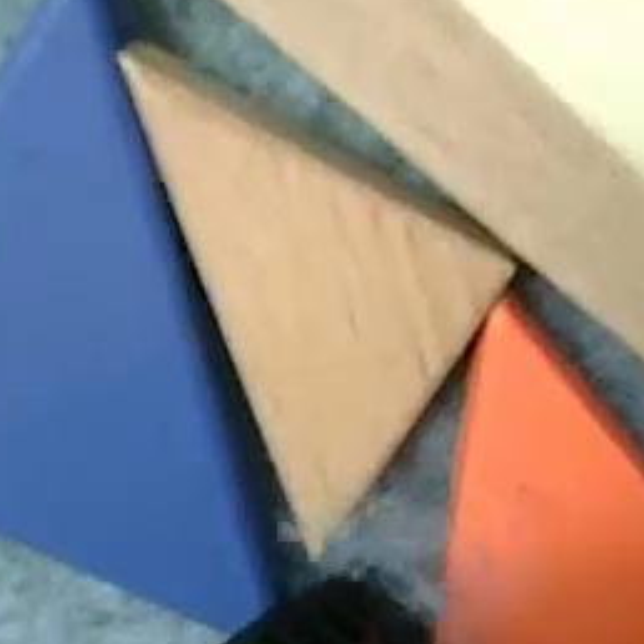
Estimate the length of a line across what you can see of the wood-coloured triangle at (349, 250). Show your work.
True span ~ 2.1 cm
Opposite edges: (210, 306), (445, 213)
Span in pixels = sqrt((445 - 210)**2 + (306 - 213)**2) = 253 px
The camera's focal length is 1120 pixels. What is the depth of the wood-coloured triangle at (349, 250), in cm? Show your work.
Distance from the camera = focal length * true span / span in pixels = 1120 * 2.1 / 253 = 9.3 cm
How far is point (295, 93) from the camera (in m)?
0.091
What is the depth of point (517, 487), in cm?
10.3
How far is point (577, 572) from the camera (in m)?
0.107
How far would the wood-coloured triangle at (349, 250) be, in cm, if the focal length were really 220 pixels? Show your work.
Distance from the camera = focal length * true span / span in pixels = 220 * 2.1 / 253 = 1.8 cm
